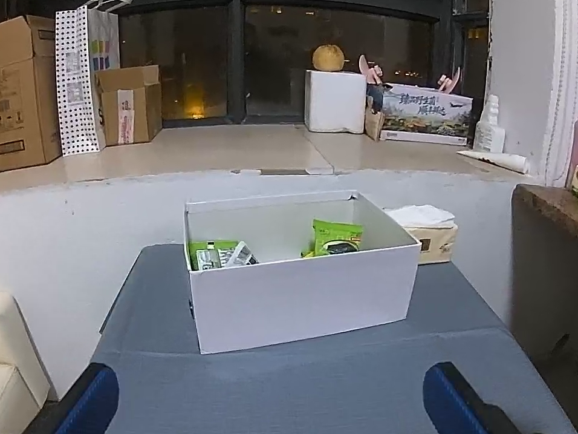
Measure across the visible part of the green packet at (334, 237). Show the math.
True size: about 7.4 cm
Edges: (314, 237), (361, 237)
Size in the image = 361 - 314 = 47 px
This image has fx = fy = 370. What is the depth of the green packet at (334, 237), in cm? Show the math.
Depth = focal length * true size / size in the image = 370 * 7.4 / 47 = 58.3 cm
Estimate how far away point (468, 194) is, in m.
0.741
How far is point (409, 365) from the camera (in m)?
0.417
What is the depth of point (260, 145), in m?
0.862
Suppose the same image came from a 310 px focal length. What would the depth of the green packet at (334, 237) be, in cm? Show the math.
Depth = focal length * true size / size in the image = 310 * 7.4 / 47 = 48.8 cm
